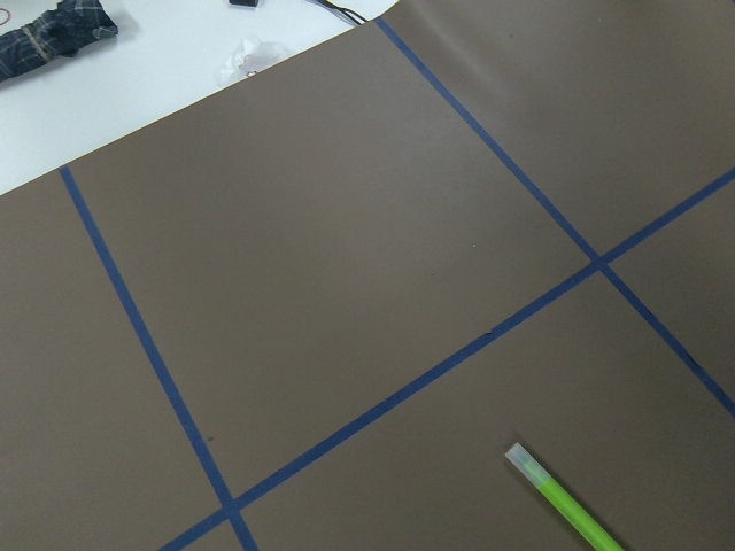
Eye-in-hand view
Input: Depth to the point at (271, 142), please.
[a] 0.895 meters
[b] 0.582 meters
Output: b
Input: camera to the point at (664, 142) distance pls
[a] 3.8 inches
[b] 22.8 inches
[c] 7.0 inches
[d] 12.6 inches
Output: b
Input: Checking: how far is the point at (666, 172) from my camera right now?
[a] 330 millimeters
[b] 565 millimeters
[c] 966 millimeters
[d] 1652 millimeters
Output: b
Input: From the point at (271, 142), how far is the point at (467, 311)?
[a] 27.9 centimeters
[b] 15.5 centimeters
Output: a
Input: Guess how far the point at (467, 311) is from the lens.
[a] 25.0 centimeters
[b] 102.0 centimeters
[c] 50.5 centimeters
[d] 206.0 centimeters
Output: c
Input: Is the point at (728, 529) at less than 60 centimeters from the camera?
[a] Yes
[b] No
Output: a
